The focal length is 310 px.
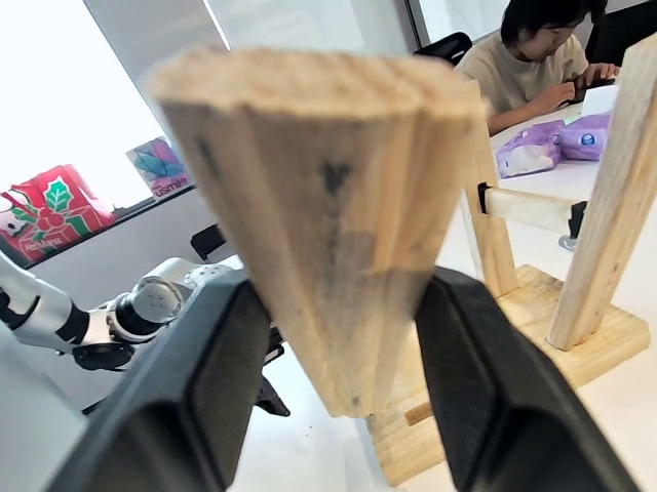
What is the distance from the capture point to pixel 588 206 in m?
0.181

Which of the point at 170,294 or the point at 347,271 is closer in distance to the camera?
the point at 347,271

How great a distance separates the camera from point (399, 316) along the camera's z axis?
0.084 metres

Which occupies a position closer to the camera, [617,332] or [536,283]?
[617,332]

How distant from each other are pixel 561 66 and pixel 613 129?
3.876ft

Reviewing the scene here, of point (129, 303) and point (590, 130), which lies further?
point (590, 130)

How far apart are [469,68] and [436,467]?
1142 mm

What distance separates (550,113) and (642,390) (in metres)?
0.937

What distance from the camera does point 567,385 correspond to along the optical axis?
0.056 meters

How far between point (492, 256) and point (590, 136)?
44.5 centimetres

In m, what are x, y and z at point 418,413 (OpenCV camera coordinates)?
(0.073, 0.130, 0.264)

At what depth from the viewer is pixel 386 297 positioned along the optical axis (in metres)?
0.075

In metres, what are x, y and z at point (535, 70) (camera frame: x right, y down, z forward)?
(0.646, -0.609, 0.990)

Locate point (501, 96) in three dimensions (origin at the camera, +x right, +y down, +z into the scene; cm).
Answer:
(54.3, -52.8, 100.3)

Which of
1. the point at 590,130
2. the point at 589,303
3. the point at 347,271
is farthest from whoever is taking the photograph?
the point at 590,130

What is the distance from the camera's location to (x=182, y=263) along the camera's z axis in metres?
0.383

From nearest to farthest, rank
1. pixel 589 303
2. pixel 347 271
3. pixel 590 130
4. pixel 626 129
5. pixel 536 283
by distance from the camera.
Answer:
pixel 347 271 → pixel 626 129 → pixel 589 303 → pixel 536 283 → pixel 590 130

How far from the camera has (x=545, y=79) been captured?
3.286ft

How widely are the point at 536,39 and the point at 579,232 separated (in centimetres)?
102.2

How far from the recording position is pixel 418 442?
24.3cm

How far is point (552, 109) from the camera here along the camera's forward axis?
87.9 centimetres

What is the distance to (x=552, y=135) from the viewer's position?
0.606m

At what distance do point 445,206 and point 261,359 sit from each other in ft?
0.189
